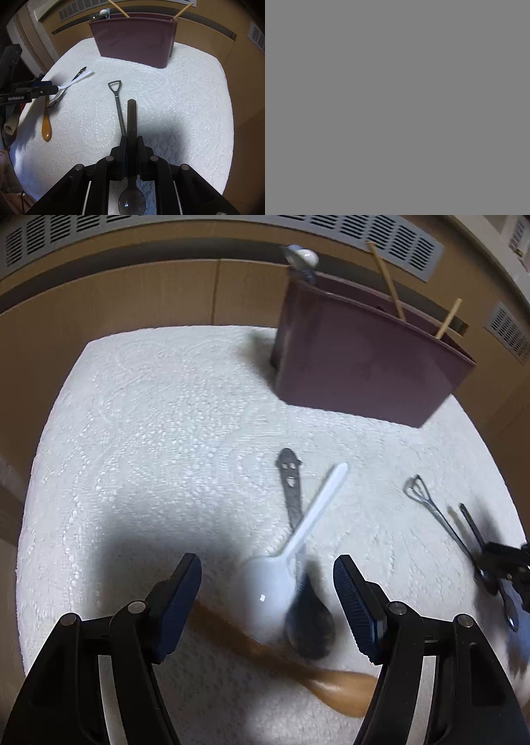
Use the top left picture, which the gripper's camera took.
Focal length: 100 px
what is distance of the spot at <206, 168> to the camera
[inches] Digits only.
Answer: 4.0
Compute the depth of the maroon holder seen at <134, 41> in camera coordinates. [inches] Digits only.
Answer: 6.3
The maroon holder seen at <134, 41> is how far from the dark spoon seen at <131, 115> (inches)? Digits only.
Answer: 5.5
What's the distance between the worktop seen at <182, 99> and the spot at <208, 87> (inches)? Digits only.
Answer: 3.1
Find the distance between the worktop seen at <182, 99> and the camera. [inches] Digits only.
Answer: 6.1
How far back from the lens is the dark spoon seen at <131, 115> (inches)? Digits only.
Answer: 5.7
